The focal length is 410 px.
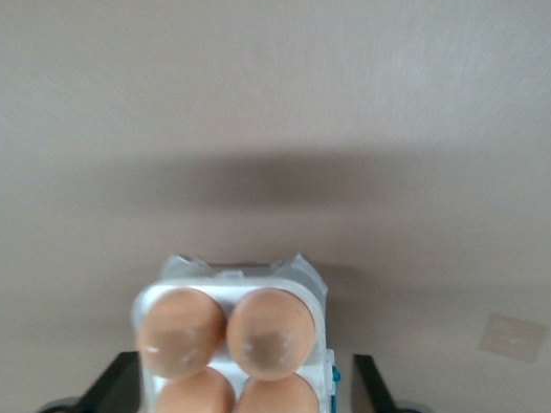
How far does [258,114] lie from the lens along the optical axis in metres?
0.213

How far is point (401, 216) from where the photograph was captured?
0.689 ft

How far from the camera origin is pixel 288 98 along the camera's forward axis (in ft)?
0.685

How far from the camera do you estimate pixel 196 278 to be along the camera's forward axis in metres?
0.209

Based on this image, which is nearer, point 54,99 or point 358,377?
point 358,377

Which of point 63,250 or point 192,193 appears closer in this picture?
point 192,193

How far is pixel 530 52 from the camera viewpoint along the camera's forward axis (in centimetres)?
18.5

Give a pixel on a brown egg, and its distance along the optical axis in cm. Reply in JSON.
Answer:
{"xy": [271, 328], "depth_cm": 18.2}

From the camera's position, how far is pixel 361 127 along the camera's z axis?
20.5 cm

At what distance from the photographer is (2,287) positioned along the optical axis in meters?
0.267

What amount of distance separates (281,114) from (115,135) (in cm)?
9.6

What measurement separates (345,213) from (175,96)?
0.110 metres

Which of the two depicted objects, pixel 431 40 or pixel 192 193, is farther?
pixel 192 193

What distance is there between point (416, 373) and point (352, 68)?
170 mm

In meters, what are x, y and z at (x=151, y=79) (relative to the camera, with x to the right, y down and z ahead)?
(-0.067, -0.069, 0.220)

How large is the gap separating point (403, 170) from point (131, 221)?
6.15 inches

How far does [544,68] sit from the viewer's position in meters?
0.185

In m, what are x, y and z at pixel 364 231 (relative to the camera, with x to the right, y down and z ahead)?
(0.047, 0.013, 0.215)
